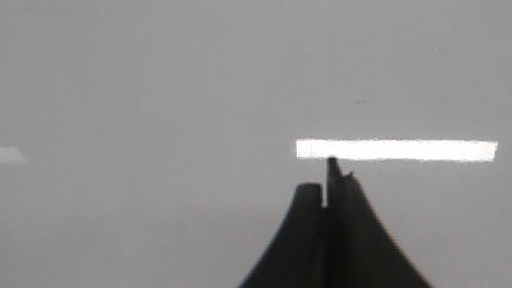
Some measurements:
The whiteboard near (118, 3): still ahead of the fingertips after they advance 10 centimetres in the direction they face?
yep
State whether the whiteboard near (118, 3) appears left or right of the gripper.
left
